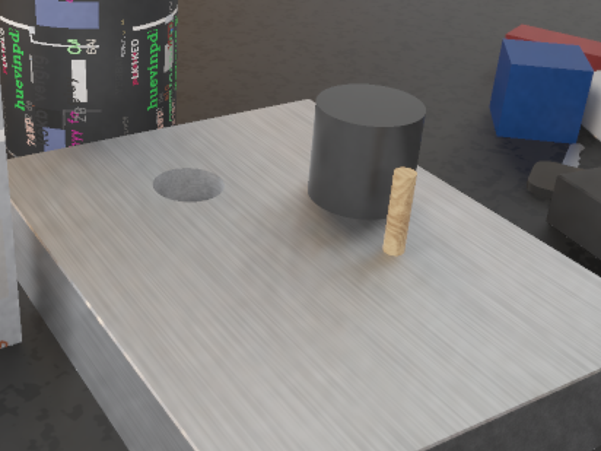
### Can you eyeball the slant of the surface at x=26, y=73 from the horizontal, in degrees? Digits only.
90

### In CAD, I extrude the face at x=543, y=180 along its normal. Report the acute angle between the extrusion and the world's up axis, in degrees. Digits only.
1

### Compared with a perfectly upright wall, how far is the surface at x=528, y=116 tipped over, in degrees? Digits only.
0

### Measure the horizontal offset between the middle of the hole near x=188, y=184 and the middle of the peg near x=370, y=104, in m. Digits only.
0.06

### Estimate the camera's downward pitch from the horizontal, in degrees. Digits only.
30

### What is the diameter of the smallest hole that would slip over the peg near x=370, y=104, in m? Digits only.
0.03

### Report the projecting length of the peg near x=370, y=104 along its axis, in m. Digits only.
0.03

